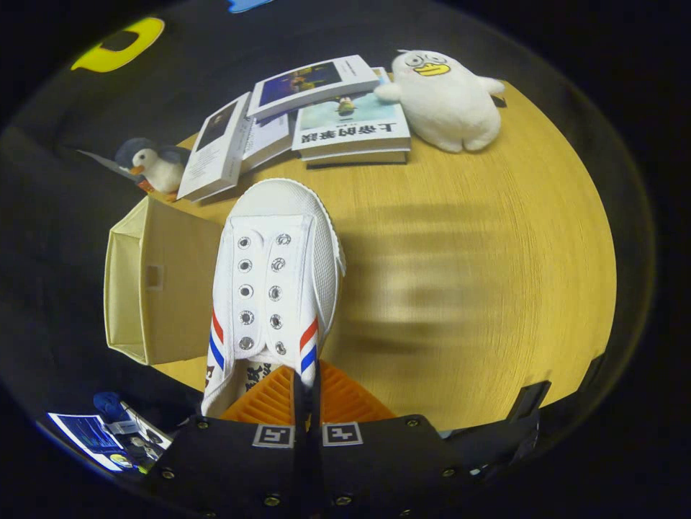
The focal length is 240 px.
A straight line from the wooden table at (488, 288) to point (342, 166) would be 0.31 metres long.
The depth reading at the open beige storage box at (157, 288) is 0.25 metres.
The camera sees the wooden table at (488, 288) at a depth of 0.28 metres.
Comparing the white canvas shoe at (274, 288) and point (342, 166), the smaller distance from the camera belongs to the white canvas shoe at (274, 288).
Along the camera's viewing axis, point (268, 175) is 0.41 metres out.
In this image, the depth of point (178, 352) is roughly 0.26 metres.
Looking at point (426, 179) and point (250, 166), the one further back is point (250, 166).
